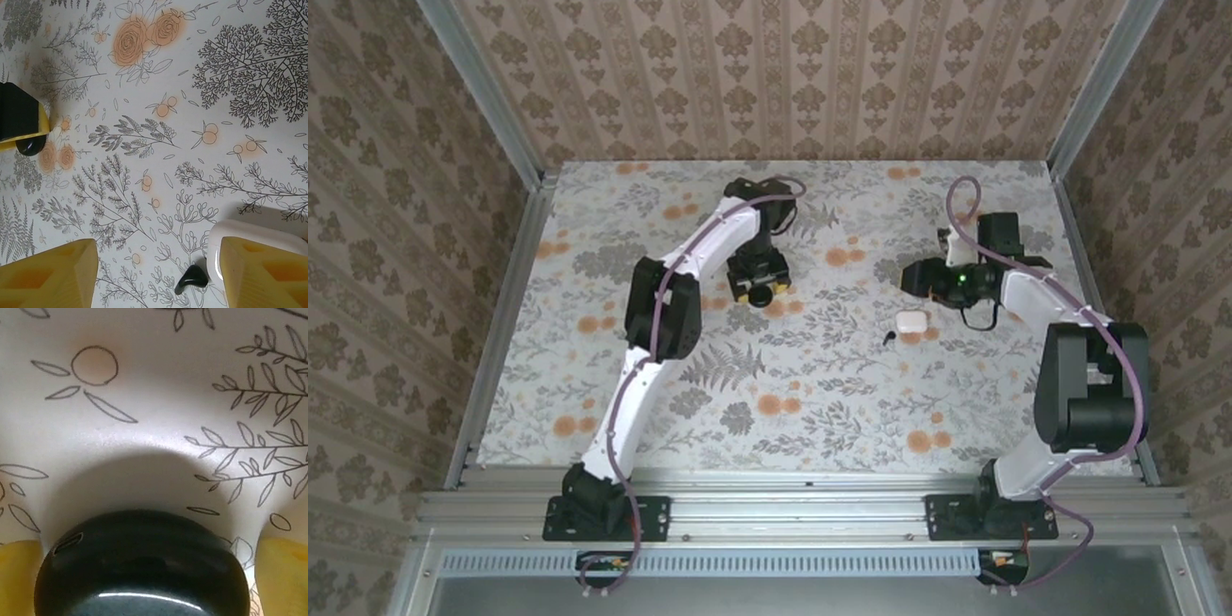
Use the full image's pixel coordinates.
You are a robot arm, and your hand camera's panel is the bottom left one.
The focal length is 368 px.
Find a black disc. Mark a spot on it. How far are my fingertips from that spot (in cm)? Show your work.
Where the fingertips would meet: pixel (149, 555), depth ~ 9.4 cm
Black disc: pixel (141, 580), depth ~ 7.0 cm
Forward = object depth - fingertip depth = 7.0 - 9.4 = -2.4 cm
Right of the fingertips ~ -0.2 cm
Down from the fingertips ~ -0.4 cm
Total distance = sqrt(forward**2 + right**2 + down**2) = sqrt((-2.4)**2 + (-0.2)**2 + (-0.4)**2) = 2.4 cm
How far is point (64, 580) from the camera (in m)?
0.074
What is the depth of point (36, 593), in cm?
8.1
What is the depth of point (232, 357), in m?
0.066
